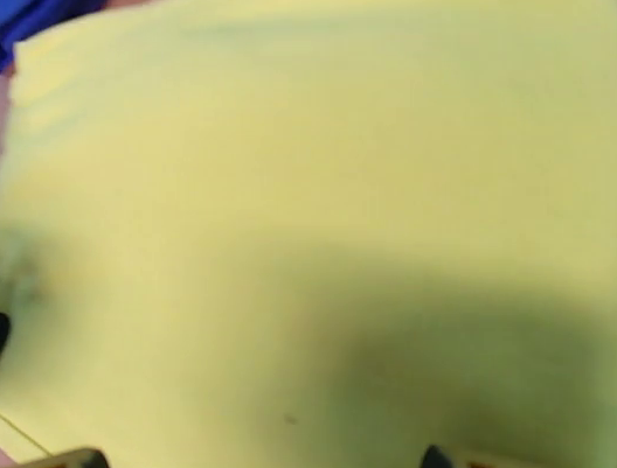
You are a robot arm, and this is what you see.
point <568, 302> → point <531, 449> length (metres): 0.038
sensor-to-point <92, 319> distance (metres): 0.201
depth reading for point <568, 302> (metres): 0.107
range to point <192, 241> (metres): 0.176
